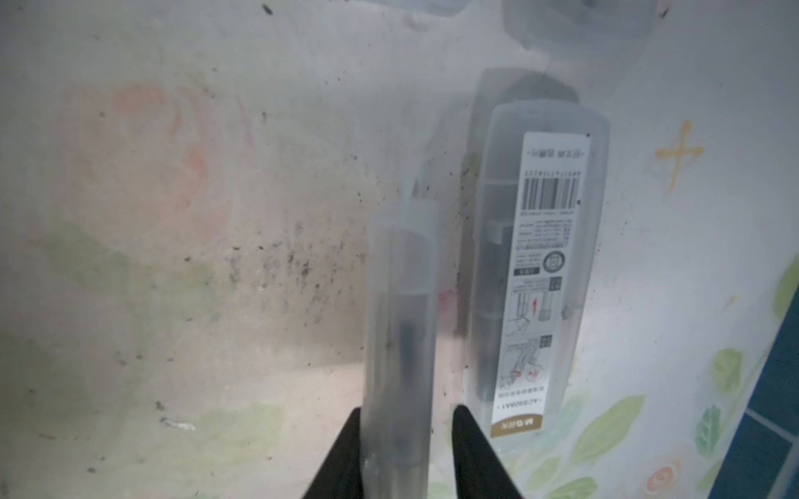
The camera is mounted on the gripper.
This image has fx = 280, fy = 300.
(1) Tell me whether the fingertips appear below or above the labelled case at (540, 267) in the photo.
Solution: below
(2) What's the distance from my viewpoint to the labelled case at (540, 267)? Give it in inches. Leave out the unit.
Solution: 3.9
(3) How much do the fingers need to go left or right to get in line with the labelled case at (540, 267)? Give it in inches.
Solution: right: 1.9
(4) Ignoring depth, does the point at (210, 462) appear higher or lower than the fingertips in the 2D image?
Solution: lower
